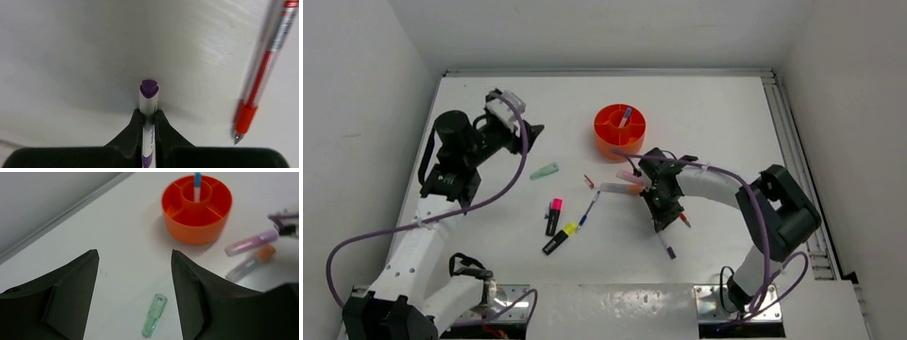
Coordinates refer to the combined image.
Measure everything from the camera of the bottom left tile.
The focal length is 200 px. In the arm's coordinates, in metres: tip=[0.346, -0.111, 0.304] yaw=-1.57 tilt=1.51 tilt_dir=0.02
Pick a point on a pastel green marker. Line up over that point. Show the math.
Pastel green marker: pixel (153, 314)
Going straight down, the gripper lands at: (172, 327)
Gap right in the picture ≈ -0.032 m
Gap up in the picture ≈ 0.023 m
Picture right, in the arm's axes = (cos(yaw), sin(yaw)) = (cos(-1.57), sin(-1.57)) = (0.001, -1.000)
Picture up, in the arm's axes = (-sin(yaw), cos(yaw)) = (1.000, 0.001)
Move = gap right × picture right + gap up × picture up = -0.032 × (0.001, -1.000) + 0.023 × (1.000, 0.001) = (0.023, 0.032) m
Target = tip + move = (0.346, -0.111) + (0.023, 0.032) = (0.369, -0.079) m
Distance to move = √(0.023² + 0.032²) = 0.039 m
Lined up already (within 0.02 m)? 0.039 ≥ 0.02, so no
